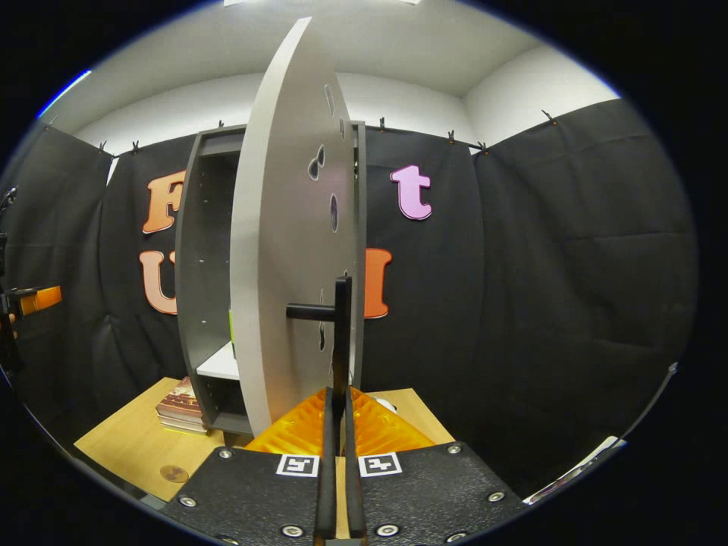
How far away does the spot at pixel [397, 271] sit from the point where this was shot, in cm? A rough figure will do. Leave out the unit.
94
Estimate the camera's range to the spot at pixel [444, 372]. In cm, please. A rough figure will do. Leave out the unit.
100
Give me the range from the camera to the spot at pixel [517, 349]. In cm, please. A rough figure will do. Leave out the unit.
77
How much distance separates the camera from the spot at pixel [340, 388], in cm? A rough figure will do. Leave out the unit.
12
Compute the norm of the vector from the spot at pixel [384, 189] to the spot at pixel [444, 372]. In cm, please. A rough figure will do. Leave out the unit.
94
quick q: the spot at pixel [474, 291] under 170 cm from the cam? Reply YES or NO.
YES
